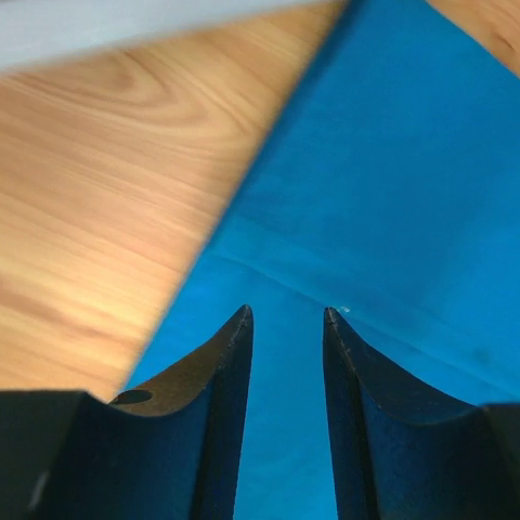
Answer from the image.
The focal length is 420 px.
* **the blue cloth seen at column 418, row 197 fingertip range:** 10.7 cm.
